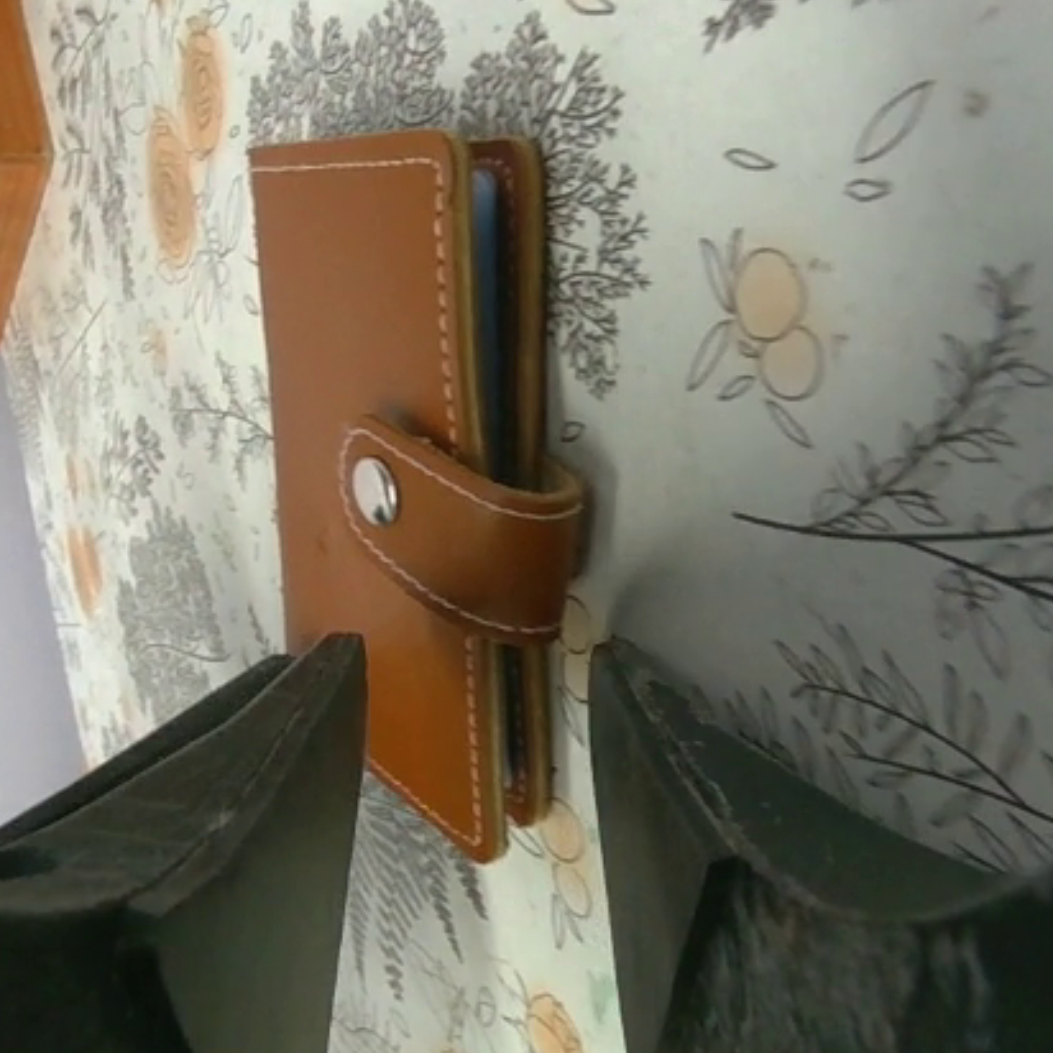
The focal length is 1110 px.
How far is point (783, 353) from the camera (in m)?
0.115
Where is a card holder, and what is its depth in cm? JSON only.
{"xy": [430, 509], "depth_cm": 14.8}
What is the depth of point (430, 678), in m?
0.165
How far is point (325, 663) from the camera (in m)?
0.129
